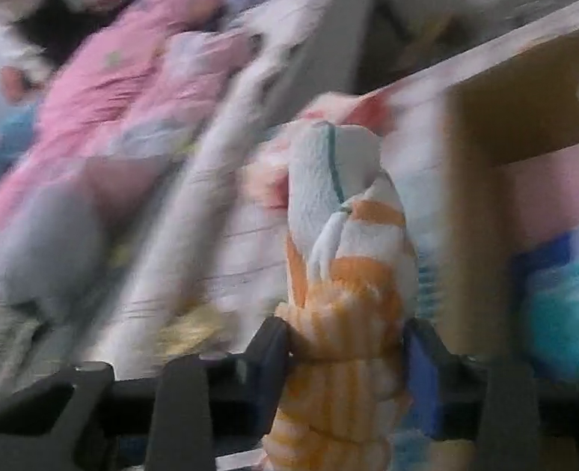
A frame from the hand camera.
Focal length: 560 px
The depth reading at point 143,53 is 1557 millimetres.
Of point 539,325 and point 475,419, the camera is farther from point 539,325.
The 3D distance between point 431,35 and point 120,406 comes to 1675 millimetres.
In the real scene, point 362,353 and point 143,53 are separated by 1608 millimetres, point to point.
